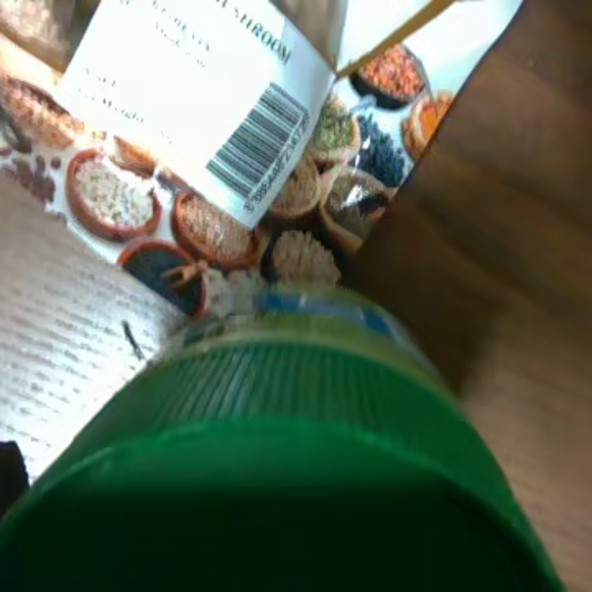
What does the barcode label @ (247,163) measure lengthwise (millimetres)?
Around 22 millimetres long.

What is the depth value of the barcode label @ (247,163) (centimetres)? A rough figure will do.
It's 11 centimetres away.

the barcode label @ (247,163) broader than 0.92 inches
no

